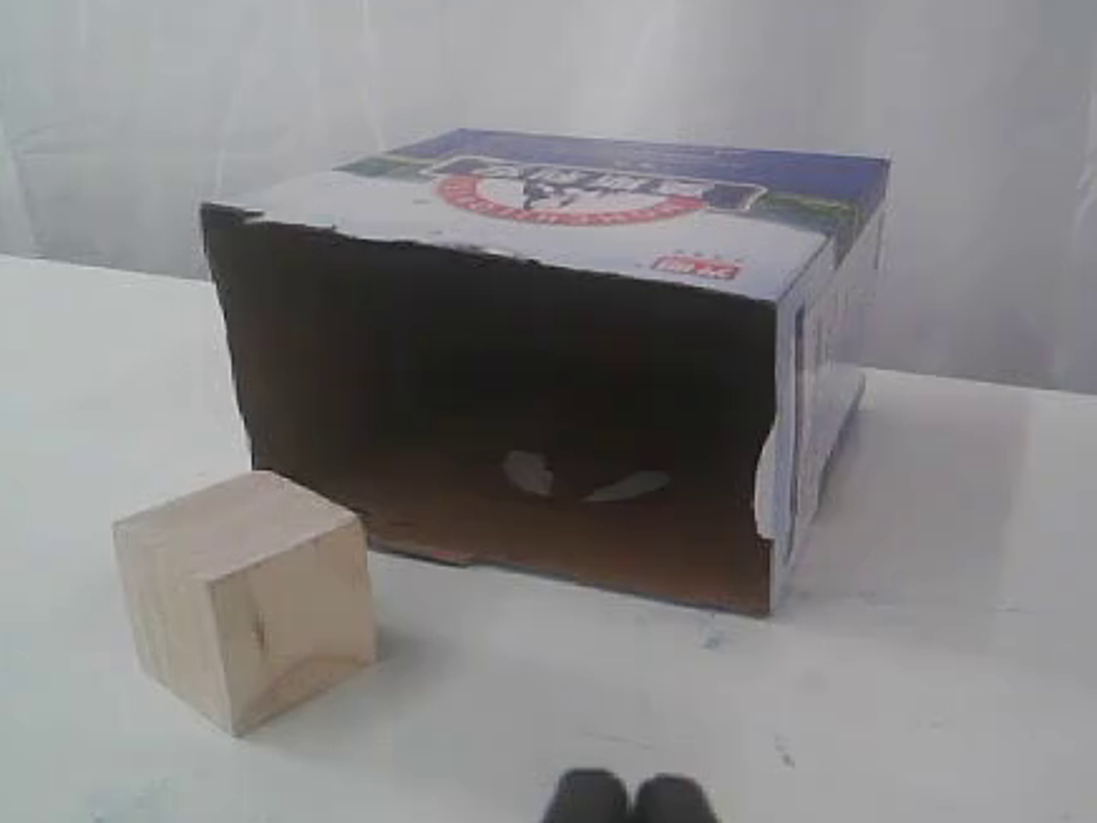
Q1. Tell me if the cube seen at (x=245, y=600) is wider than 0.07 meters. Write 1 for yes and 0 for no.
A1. 1

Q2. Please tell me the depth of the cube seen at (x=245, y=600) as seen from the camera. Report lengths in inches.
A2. 16.0 inches

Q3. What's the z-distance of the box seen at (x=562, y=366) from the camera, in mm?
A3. 694 millimeters

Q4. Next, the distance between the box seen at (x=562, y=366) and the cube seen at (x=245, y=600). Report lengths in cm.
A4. 32.2 centimeters

